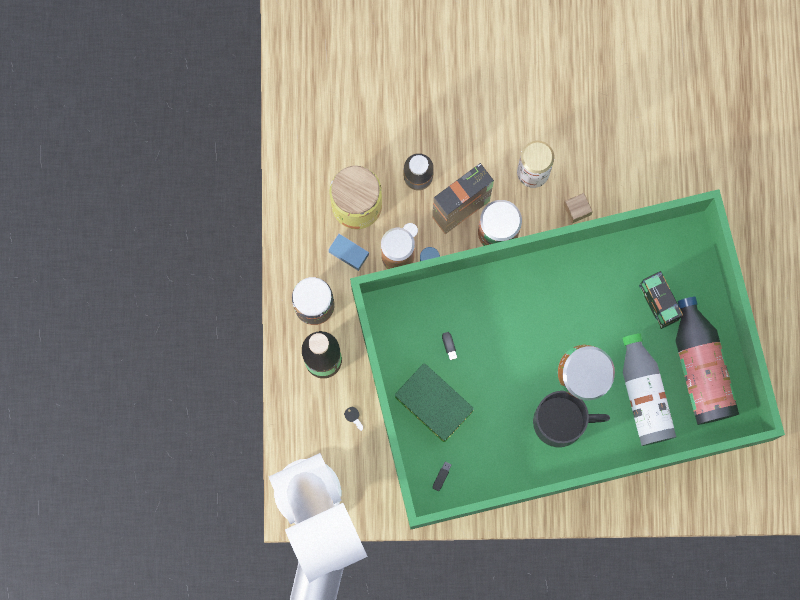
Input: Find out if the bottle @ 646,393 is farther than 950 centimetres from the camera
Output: no
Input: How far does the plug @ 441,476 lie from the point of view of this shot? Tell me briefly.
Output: Its depth is about 386 centimetres.
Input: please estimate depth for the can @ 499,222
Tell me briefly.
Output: About 380 centimetres from the camera.
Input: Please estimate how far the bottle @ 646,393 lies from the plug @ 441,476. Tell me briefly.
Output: Roughly 35 centimetres.
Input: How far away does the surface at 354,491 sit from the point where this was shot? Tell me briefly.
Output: The depth is 387 centimetres.
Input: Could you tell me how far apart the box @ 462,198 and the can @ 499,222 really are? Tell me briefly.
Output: approx 9 centimetres
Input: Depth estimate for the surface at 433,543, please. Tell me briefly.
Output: The depth is 470 centimetres.
